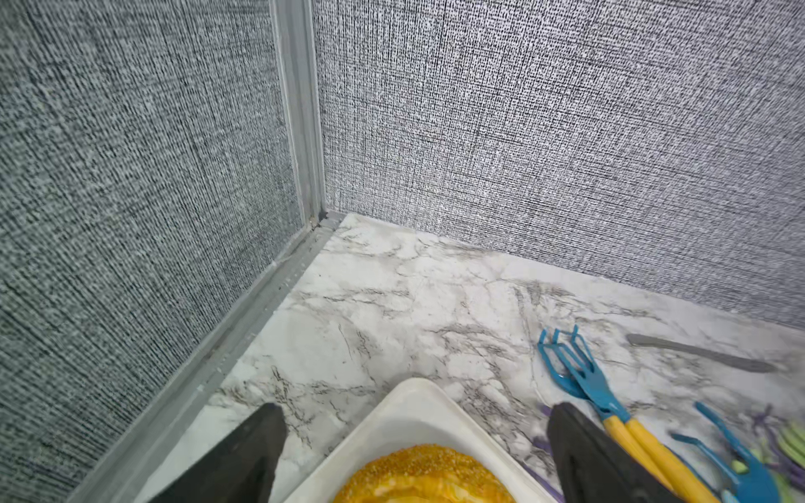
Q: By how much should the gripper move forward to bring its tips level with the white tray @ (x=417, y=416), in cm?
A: Estimated 12.6 cm.
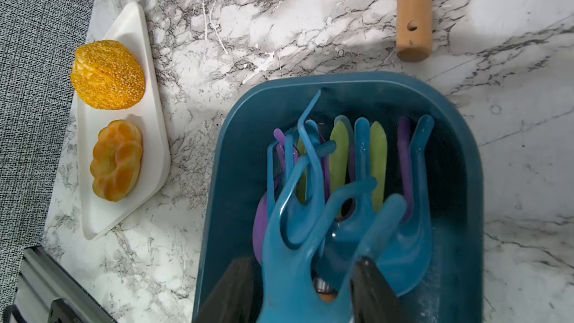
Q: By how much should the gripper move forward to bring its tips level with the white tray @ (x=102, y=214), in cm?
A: Estimated 24.1 cm.
